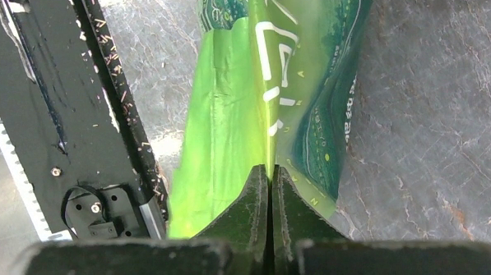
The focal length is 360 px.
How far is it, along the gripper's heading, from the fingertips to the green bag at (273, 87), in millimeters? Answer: ~6 mm.
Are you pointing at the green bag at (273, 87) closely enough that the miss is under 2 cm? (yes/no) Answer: No.
